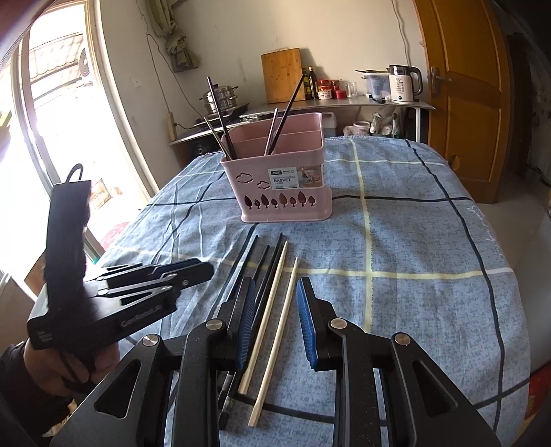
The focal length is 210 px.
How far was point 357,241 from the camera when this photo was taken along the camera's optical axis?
0.841 ft

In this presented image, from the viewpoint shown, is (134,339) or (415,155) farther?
(415,155)

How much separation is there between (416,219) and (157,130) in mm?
1666

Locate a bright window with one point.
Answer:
(55, 113)

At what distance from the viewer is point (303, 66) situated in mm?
1230

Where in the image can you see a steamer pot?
(220, 98)

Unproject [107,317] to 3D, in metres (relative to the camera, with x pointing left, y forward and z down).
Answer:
(0.099, 0.089, 0.052)

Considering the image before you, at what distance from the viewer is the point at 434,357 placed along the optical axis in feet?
0.412

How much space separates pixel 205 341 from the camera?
6.7 cm

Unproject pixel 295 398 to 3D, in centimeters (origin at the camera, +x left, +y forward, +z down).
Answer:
(-1.8, 14.0, 14.4)

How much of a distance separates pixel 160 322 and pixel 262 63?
1750 millimetres

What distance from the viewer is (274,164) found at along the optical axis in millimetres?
270

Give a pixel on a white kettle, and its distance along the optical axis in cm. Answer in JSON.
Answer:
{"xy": [401, 84], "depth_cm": 79.5}

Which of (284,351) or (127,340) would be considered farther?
(127,340)

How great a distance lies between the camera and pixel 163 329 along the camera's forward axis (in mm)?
216

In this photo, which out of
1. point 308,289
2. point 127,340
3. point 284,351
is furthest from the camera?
point 127,340

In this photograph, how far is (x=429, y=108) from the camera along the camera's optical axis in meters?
0.801

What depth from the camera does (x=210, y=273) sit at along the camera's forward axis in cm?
20.3

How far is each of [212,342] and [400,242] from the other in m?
0.250

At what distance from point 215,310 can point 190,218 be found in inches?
8.82

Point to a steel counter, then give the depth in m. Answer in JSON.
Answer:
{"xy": [344, 103], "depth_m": 1.029}

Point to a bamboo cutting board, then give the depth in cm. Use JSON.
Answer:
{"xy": [281, 76], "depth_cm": 127.9}
